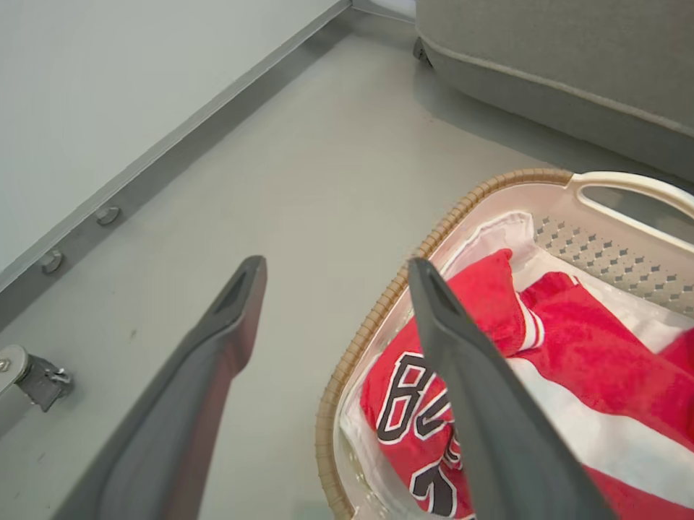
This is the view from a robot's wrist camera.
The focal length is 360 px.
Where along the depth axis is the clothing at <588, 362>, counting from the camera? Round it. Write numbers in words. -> twenty-three centimetres
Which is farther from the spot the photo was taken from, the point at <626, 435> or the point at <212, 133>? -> the point at <212, 133>
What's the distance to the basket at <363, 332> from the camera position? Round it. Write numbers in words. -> twenty-three centimetres
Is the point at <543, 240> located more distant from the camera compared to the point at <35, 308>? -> no
